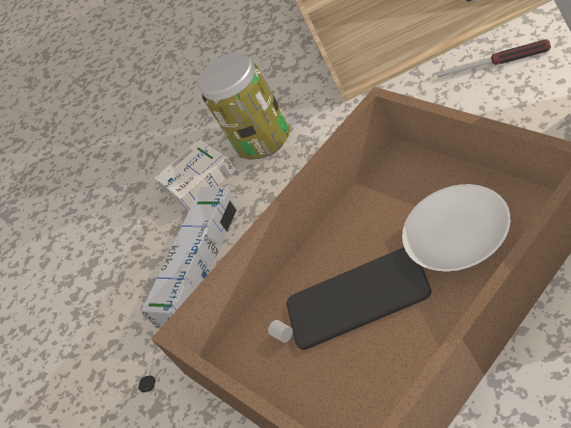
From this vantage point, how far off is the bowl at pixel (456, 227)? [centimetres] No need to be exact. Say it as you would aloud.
ninety-three centimetres
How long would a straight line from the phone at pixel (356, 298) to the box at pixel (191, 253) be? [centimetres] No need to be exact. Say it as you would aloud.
twenty-two centimetres
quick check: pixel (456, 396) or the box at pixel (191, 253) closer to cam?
pixel (456, 396)
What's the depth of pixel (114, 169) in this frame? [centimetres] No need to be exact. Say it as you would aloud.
one hundred twenty-seven centimetres
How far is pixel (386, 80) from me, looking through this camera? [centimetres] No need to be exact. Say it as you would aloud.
one hundred fifteen centimetres
